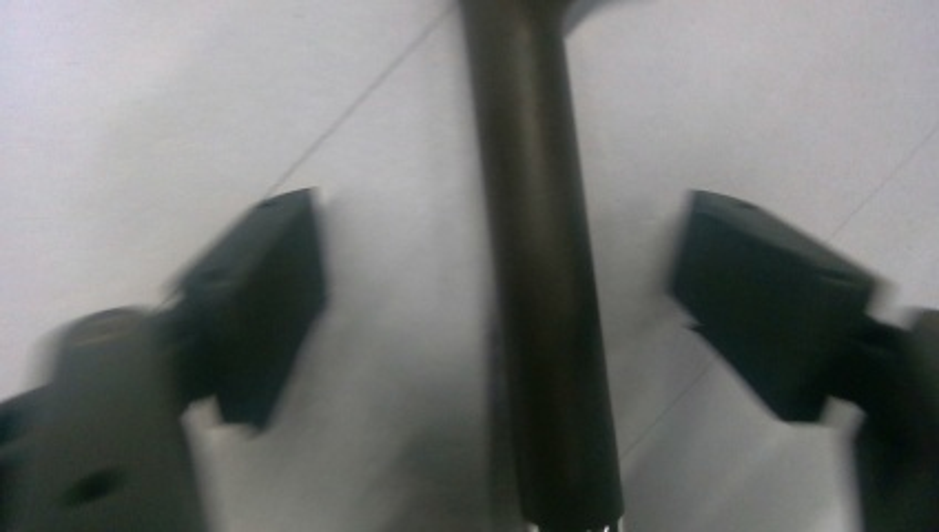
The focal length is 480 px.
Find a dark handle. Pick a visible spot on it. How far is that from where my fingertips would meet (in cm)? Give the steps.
Where the fingertips would meet: at (490, 245), depth ≈ 10.8 cm
Dark handle: at (537, 275), depth ≈ 8.5 cm
Ahead = object depth - fingertip depth = 8.5 - 10.8 = -2.3 cm
Right of the fingertips ≈ 0.7 cm
Down from the fingertips ≈ 0.6 cm
Distance = √(ahead² + right² + down²) = √((-2.3)² + 0.7² + 0.6²) = 2.5 cm
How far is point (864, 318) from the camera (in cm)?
6.0
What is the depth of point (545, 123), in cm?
8.7
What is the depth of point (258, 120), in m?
0.100
